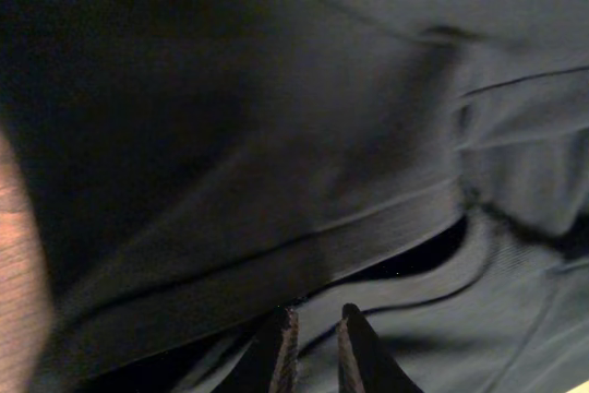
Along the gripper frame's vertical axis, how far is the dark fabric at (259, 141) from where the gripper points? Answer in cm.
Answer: up by 2.9
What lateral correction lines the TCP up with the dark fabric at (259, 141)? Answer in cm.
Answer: left by 2.0
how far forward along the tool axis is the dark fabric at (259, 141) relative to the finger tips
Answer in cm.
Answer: 6.7
